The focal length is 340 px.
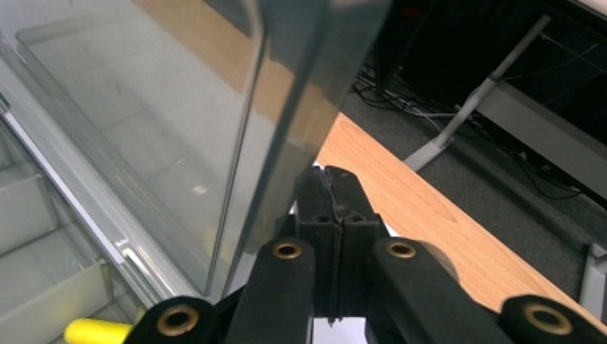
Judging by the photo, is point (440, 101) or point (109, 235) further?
point (440, 101)

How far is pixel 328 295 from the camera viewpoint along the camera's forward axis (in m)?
0.08

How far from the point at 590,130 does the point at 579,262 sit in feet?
1.78

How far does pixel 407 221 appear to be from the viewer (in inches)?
11.04

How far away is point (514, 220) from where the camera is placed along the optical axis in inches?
57.28

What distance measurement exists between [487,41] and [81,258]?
181.5 cm

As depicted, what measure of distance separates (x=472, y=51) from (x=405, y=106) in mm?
382

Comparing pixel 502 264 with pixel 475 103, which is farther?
pixel 475 103

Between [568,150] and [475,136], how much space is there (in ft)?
1.69

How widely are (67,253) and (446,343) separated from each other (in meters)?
0.17

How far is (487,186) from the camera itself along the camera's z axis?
1.55 m

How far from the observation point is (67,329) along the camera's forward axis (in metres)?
0.13

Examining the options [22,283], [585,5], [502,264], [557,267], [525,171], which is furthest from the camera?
[525,171]

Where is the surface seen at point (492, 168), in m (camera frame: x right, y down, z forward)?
(0.905, -0.019, 1.666)

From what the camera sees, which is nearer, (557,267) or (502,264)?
(502,264)

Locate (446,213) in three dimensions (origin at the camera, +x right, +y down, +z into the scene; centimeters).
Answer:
(12.5, 3.7, 30.4)

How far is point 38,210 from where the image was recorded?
14.7 centimetres

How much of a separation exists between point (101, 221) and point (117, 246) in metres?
0.01

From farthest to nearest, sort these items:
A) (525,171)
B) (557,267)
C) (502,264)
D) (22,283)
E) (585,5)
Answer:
1. (525,171)
2. (557,267)
3. (585,5)
4. (502,264)
5. (22,283)

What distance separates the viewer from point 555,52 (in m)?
1.34

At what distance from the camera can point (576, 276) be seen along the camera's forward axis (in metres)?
1.35

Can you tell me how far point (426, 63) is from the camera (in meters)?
1.77

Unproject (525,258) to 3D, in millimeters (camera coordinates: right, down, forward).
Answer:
(849, 329, 1329)
